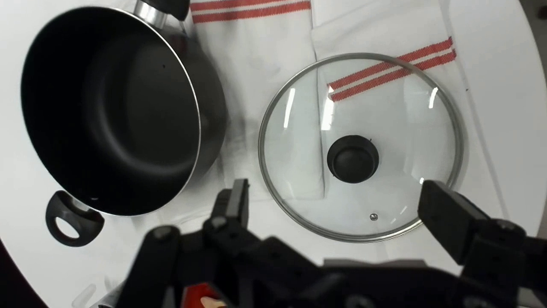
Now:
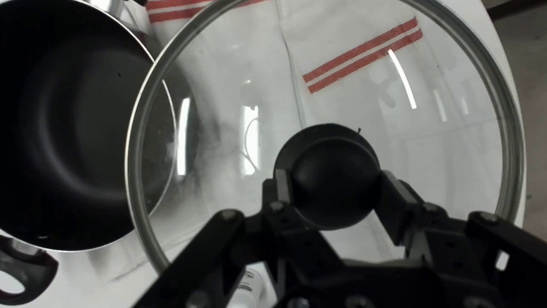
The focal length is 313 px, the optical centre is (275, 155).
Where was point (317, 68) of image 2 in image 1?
[342, 78]
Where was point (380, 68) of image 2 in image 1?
[405, 85]
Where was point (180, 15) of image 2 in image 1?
[220, 17]
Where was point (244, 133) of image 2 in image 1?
[264, 131]
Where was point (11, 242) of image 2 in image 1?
[71, 199]
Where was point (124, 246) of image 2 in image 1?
[159, 214]
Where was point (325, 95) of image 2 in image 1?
[346, 105]
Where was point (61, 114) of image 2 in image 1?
[115, 95]
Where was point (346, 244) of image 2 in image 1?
[348, 244]
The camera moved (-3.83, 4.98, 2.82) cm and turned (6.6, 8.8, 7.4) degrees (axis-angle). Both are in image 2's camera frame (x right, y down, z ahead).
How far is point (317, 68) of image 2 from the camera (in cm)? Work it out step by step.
Same point in image 1: (342, 78)
Lens distortion: small
Corrected for the turn = (342, 78) rotated by (-6.6, -8.8, -7.4) degrees = (284, 112)
Shift in y = 112 − 68 = 44 px
Pixels from centre = 112 − 155 = -43 px
Depth = (focal length × move down − pixels from centre × move ahead) ÷ shift = (313 × 4.98 − (-43) × 2.82) ÷ 44 = (1558.74 − (-121.26)) ÷ 44 = 1680 ÷ 44 = 38.2 cm
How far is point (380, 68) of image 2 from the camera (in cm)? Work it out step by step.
Same point in image 1: (405, 85)
Lens distortion: small
Corrected for the turn = (405, 85) rotated by (-6.6, -8.8, -7.4) degrees = (343, 112)
Shift in y = 112 − 68 = 44 px
Pixels from centre = 112 − 155 = -43 px
Depth = (focal length × move down − pixels from centre × move ahead) ÷ shift = (313 × 4.98 − (-43) × 2.82) ÷ 44 = (1558.74 − (-121.26)) ÷ 44 = 1680 ÷ 44 = 38.2 cm
